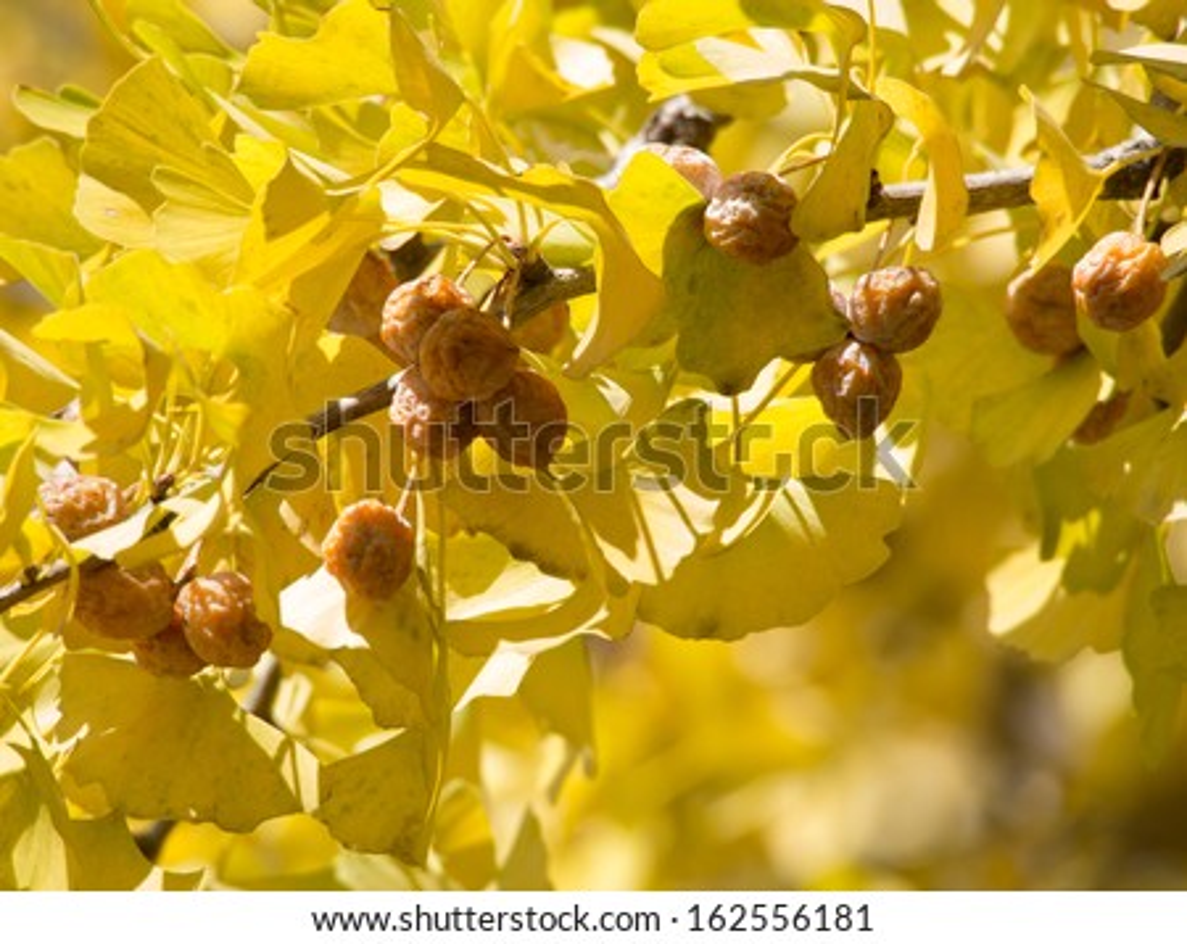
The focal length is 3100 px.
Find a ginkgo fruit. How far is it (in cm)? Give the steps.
Position in the image: (370, 549)
Edges: (365, 499), (375, 597)
Apparent size = sqrt((375 - 365)^2 + (597 - 499)^2) = 99 px
True size ≈ 2.5 cm
Depth = focal length * true size / apparent size = 3100 * 2.5 / 99 = 78.3 cm
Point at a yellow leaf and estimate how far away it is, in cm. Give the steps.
Position in the image: (1059, 185)
Edges: (1030, 93), (1053, 257)
Apparent size = sqrt((1053 - 1030)^2 + (257 - 93)^2) = 166 px
True size ≈ 4.3 cm
Depth = focal length * true size / apparent size = 3100 * 4.3 / 166 = 80.3 cm
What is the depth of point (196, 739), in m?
0.841
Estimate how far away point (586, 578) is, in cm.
81.2
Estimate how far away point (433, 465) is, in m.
0.810
